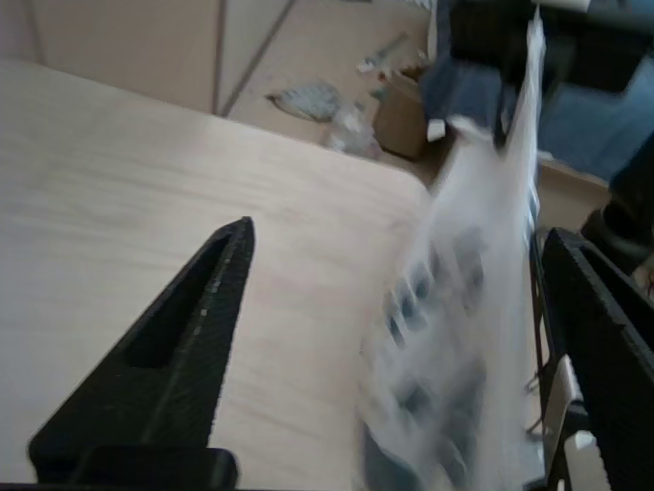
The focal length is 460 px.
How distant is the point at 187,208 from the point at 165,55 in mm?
119

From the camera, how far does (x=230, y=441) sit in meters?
0.21

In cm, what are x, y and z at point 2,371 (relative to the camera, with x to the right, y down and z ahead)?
(-14.0, 5.5, 20.8)

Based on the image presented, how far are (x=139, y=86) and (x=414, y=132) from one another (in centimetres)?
121.5

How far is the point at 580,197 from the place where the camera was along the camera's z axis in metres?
1.30

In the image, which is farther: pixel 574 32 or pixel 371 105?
pixel 371 105

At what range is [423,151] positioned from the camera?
5.058 feet

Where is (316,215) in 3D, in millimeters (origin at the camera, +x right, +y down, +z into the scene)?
(-7, -21, 315)

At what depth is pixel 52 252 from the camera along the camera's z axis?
256 millimetres

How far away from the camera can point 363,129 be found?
1.46 meters

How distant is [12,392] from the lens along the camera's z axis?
0.666ft

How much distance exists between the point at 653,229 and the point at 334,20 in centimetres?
200.8

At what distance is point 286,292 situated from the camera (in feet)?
0.89

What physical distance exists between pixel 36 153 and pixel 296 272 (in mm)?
179

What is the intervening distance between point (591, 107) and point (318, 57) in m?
1.14

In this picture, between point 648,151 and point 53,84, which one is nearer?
point 53,84

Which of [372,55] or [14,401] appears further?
[372,55]

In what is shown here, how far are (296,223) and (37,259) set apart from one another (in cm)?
14.5

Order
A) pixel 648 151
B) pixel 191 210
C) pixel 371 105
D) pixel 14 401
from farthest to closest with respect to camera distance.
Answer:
1. pixel 371 105
2. pixel 648 151
3. pixel 191 210
4. pixel 14 401

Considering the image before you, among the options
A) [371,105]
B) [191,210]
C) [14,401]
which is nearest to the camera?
[14,401]

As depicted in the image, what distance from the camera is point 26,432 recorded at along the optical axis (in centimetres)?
19.4

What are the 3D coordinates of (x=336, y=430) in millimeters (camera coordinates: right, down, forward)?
(5, 89, 221)

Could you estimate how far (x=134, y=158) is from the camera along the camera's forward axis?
1.033ft
